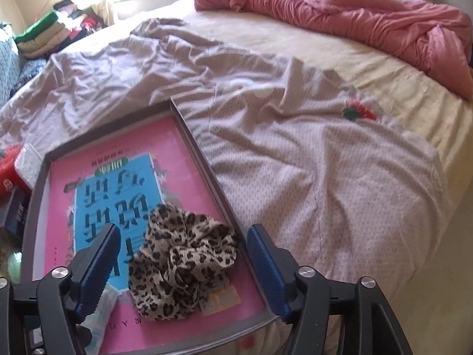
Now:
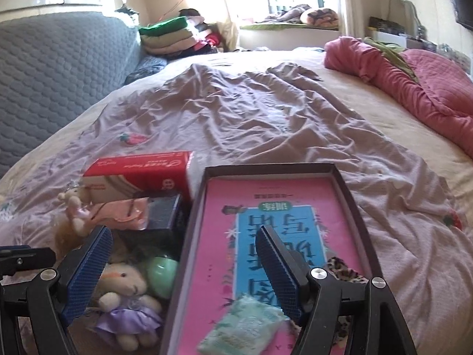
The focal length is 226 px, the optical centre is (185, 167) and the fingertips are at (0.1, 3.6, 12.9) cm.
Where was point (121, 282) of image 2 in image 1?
out of view
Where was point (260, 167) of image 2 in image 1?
[92, 133]
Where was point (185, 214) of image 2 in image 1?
[26, 207]
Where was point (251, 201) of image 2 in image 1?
[88, 170]
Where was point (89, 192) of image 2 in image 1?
out of view
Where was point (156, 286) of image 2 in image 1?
[14, 282]
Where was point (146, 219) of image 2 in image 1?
out of view
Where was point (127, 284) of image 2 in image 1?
out of view
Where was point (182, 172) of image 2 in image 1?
[13, 168]
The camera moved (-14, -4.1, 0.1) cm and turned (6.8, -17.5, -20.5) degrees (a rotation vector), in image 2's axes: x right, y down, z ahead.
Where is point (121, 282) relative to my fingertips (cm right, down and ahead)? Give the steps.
Match in image 1: out of view, so can't triangulate
Depth ≈ 19.8 cm
Right of the camera ≈ -6.4 cm
Down from the camera ≈ 11.4 cm
From the fingertips = (right, down, depth) - fingertips = (-6.4, 11.4, 19.8) - (0.1, 3.6, 12.9) = (-6.5, 7.8, 6.9) cm
Would the fingertips close on that exact spot? no
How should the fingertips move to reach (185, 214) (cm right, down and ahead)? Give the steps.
Match in image 1: (26, 207)
Lens distortion: too large to triangulate
Depth ≈ 30.1 cm
Right of the camera = (x - centre x) * depth / focal length = (185 - 185) * 30.1 / 226 = 0.0 cm
Down from the camera = (y - centre y) * depth / focal length = (214 - 167) * 30.1 / 226 = 6.3 cm
From the fingertips = (right, down, depth) - fingertips = (0.0, 6.3, 30.1) - (0.1, 3.6, 12.9) = (-0.1, 2.7, 17.2) cm
Would the fingertips close on that exact spot? no
